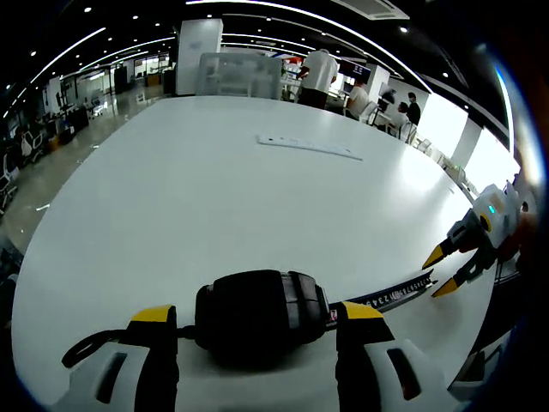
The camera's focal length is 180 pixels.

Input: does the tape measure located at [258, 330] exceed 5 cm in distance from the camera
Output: yes
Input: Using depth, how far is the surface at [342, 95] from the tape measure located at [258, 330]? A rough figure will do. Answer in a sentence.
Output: The straight-line distance between the surface at [342, 95] and the tape measure located at [258, 330] is 418 cm.
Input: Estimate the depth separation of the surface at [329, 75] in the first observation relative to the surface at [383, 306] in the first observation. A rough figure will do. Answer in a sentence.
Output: The range offset of the surface at [329, 75] in the first observation beyond the surface at [383, 306] in the first observation is 211 cm.
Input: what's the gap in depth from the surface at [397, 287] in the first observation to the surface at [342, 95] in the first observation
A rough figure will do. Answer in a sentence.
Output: The depth of the surface at [342, 95] in the first observation exceeds that of the surface at [397, 287] in the first observation by 275 cm.
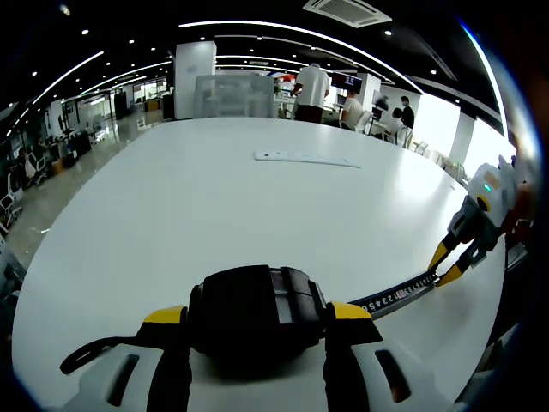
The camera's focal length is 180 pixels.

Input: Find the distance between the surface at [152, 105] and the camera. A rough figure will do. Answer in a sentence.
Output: Seen from the camera, the surface at [152, 105] lies at a depth of 431 cm.
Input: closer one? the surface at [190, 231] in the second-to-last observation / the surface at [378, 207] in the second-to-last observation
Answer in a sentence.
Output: Measured from the camera, the closer of the surface at [190, 231] in the second-to-last observation and the surface at [378, 207] in the second-to-last observation is the surface at [190, 231] in the second-to-last observation.
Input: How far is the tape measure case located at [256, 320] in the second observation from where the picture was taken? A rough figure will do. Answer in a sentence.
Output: The camera depth at the tape measure case located at [256, 320] in the second observation is 7 cm.
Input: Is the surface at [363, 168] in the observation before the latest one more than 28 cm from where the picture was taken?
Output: yes
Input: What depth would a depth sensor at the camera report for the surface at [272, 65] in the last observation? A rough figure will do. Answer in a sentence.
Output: The surface at [272, 65] in the last observation has a depth from the camera of 502 cm.
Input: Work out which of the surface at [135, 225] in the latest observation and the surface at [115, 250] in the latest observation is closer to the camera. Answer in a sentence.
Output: Between the surface at [135, 225] in the latest observation and the surface at [115, 250] in the latest observation, the one more in the foreground is the surface at [115, 250] in the latest observation.
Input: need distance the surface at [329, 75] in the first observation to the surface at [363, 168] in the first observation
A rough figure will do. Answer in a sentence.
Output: As the crow flies, the surface at [329, 75] in the first observation to the surface at [363, 168] in the first observation is 309 cm.
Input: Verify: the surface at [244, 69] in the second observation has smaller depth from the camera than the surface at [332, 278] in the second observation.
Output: no
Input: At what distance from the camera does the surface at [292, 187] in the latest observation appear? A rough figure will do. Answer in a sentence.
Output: The surface at [292, 187] in the latest observation is at a depth of 31 cm.
